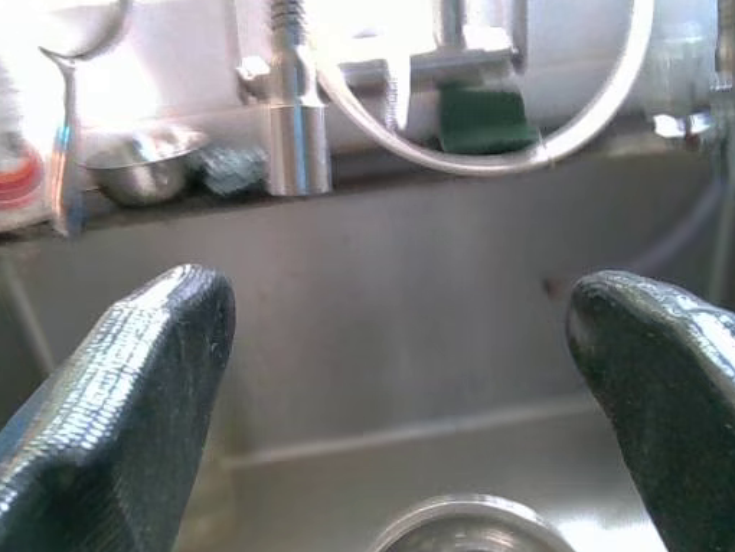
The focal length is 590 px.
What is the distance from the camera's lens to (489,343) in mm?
437

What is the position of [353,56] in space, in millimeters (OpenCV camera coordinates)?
(-9, -138, 359)

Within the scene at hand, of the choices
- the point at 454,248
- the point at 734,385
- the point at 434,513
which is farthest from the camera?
the point at 454,248

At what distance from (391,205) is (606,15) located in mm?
206

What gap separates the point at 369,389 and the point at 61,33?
32.0 centimetres

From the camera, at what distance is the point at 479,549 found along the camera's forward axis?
1.119 ft

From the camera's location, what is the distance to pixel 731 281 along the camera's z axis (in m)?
0.429

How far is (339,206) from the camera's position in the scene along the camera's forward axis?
0.375 metres

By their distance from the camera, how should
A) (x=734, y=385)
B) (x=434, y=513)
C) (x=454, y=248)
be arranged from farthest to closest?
(x=454, y=248) > (x=434, y=513) > (x=734, y=385)

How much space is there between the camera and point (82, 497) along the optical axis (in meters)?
0.056

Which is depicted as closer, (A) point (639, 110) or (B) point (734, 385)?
(B) point (734, 385)

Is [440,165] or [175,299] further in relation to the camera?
[440,165]

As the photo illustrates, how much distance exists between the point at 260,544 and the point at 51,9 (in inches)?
14.73

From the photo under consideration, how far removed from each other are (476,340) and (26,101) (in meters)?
0.337

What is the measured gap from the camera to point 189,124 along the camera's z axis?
0.393 meters

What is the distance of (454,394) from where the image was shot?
45.4 centimetres

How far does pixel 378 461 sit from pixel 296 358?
0.350 ft

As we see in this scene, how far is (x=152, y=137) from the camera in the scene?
386mm

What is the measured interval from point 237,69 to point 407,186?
0.437 ft

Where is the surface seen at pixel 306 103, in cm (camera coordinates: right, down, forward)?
(-2.2, -6.2, 20.4)

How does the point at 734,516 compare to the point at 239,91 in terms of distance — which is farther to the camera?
the point at 239,91

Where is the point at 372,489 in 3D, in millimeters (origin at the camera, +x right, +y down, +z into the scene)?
(4, 156, 429)

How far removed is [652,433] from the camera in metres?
0.078
